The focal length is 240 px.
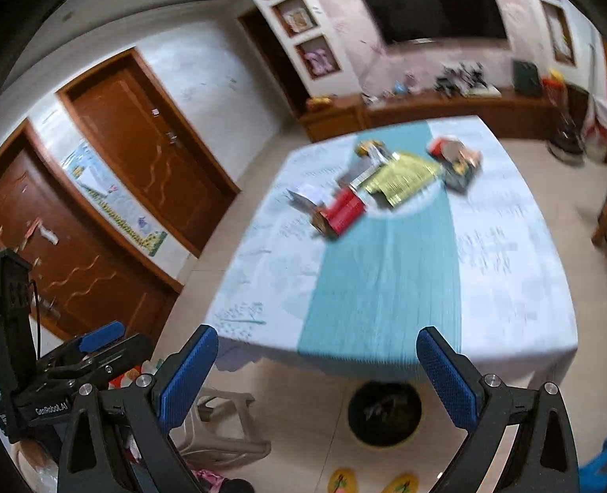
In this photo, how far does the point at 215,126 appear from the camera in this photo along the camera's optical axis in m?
2.624

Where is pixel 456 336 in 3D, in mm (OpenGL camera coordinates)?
(208, -120, -265)

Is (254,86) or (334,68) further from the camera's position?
(254,86)

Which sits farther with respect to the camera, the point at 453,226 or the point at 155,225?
the point at 155,225

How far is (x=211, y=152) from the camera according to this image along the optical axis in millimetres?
2614

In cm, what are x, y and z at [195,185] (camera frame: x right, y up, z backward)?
(-122.5, 69.8, -249.1)

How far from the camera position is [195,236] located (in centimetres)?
246.3

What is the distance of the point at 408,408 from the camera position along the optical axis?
2.055 ft

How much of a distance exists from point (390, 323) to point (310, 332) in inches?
5.24

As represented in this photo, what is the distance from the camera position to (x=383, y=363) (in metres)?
0.304

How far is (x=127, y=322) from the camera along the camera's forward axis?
5.540 ft

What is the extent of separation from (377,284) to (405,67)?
8.058 feet

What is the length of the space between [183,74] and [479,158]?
3.119 metres

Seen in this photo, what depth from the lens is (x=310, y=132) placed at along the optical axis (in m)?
2.095

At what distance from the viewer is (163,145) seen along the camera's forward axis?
6.954 feet

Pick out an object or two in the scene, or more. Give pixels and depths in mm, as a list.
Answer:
- plastic stool (223,422): 939 mm
- red box (342,212): 500 mm

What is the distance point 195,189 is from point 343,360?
8.691 ft
